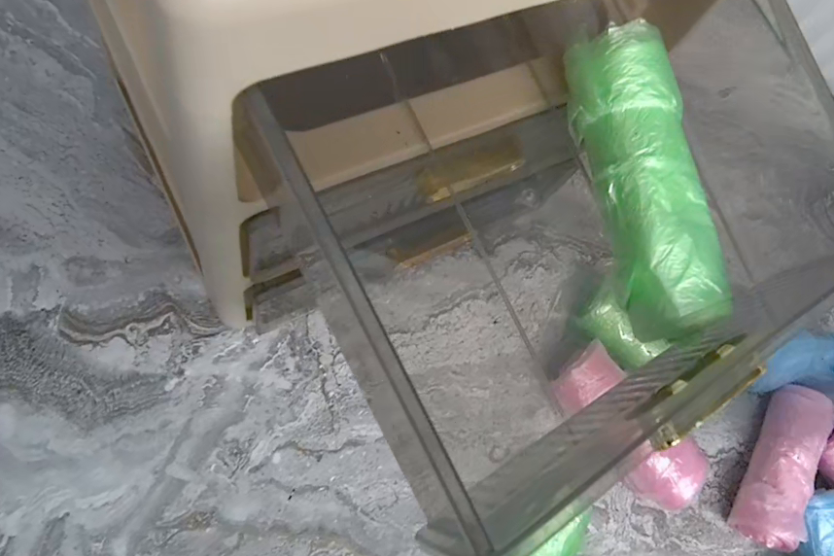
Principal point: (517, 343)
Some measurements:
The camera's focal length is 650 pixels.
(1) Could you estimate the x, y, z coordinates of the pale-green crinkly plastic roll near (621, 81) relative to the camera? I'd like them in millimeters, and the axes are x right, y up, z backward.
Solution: 40, 78, -228
